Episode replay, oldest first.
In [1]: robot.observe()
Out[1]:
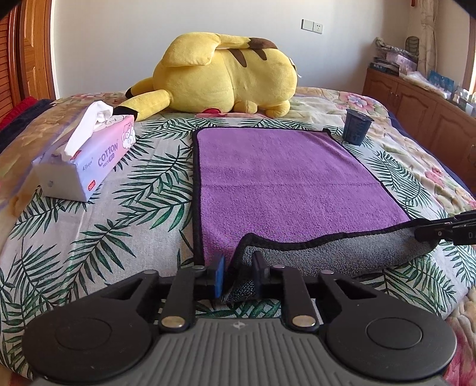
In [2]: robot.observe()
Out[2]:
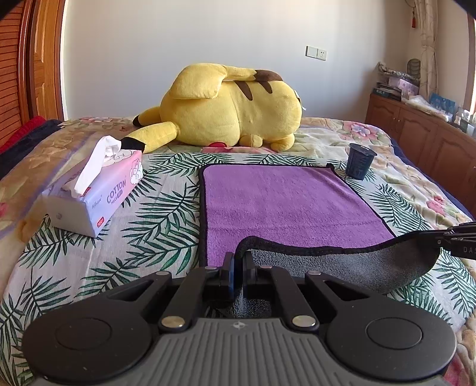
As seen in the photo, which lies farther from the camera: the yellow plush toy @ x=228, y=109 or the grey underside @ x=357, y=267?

yellow plush toy

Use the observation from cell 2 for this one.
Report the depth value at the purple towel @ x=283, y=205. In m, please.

0.319

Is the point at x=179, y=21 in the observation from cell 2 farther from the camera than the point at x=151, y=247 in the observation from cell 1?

Yes.

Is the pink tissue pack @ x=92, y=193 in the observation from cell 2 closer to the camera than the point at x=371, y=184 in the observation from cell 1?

Yes.

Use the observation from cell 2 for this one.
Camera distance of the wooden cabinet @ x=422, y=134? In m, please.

1.032

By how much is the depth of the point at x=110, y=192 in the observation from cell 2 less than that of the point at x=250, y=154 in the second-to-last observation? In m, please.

0.072

